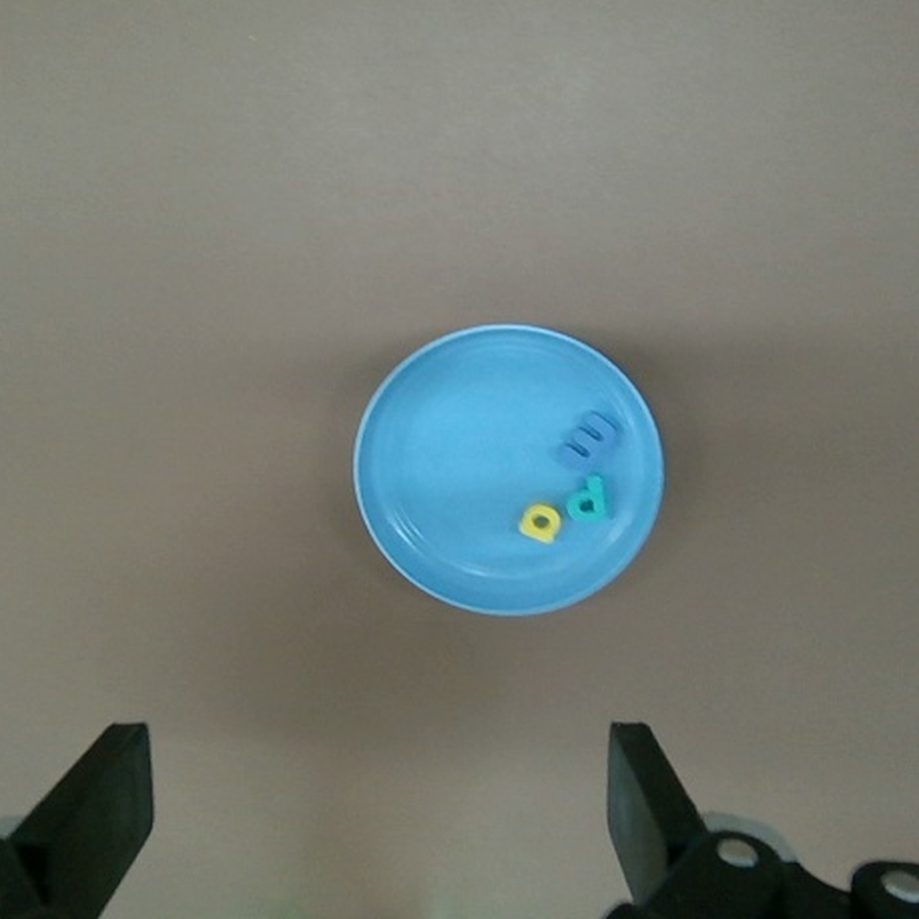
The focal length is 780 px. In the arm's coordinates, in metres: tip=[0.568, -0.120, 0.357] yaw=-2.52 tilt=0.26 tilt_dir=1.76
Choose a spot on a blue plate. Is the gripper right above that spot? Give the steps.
Blue plate: at (468, 428)
Spot straight below the gripper: (475, 367)
Gap right in the image ≈ -0.005 m
Gap up in the image ≈ -0.041 m
Image right, in the arm's axes = (cos(yaw), sin(yaw)) = (cos(-2.52), sin(-2.52)) = (-0.813, -0.582)
Image up, in the arm's axes = (-sin(yaw), cos(yaw)) = (0.582, -0.813)
Move = gap right × image right + gap up × image up = -0.005 × (-0.813, -0.582) + (-0.041) × (0.582, -0.813) = (-0.020, 0.036) m
Goal = tip + move = (0.568, -0.120) + (-0.020, 0.036) = (0.548, -0.084) m
Distance to move = √((-0.020)² + 0.036²) = 0.041 m
Lined up (within 0.02 m)? 0.041 ≥ 0.02, so no
